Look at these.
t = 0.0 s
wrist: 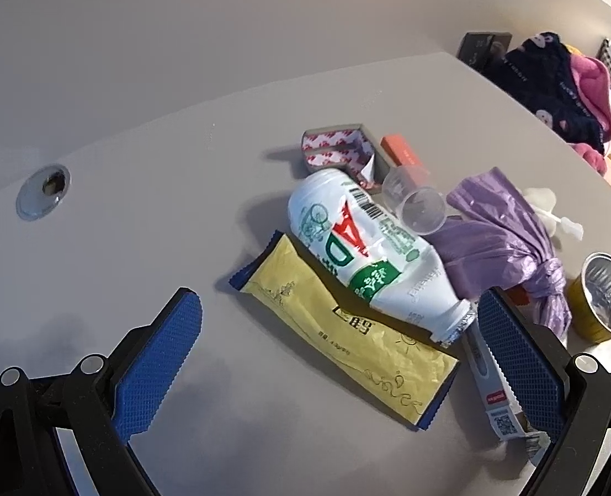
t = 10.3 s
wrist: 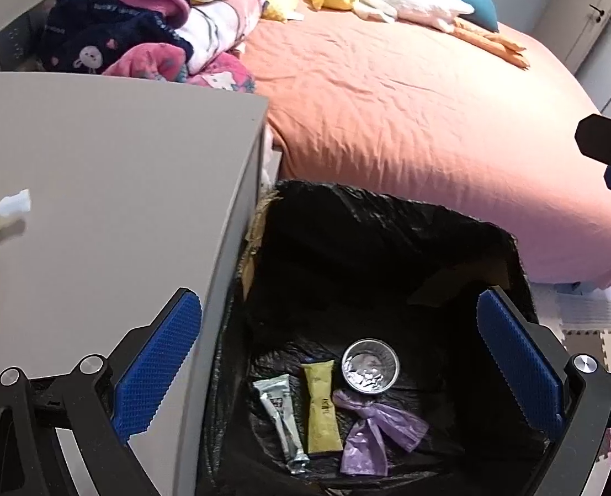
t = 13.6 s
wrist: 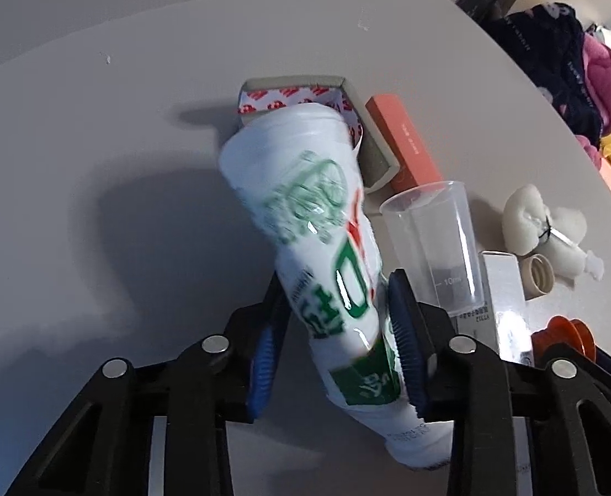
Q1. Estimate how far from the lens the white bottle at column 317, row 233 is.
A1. About 82 millimeters.

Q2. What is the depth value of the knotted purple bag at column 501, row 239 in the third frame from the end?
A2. That's 185 millimeters.

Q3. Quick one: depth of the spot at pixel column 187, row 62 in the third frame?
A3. 168 millimeters, roughly.

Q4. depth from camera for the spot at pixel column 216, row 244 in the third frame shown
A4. About 141 millimeters.

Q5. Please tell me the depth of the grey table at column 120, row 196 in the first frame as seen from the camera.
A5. About 252 millimeters.

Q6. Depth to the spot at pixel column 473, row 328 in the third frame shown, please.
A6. Depth: 131 millimeters.

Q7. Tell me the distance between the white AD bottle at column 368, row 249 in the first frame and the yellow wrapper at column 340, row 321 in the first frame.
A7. The distance is about 49 millimeters.

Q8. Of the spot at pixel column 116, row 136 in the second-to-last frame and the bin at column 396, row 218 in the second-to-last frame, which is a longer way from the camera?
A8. The bin at column 396, row 218 in the second-to-last frame sits farther back.

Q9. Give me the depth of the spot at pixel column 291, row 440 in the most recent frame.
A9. 121 millimeters, roughly.

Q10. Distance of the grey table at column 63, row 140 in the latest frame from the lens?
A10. Somewhere near 132 millimeters.

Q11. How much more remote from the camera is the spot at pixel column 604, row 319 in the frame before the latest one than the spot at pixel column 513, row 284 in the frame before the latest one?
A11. About 725 millimeters.

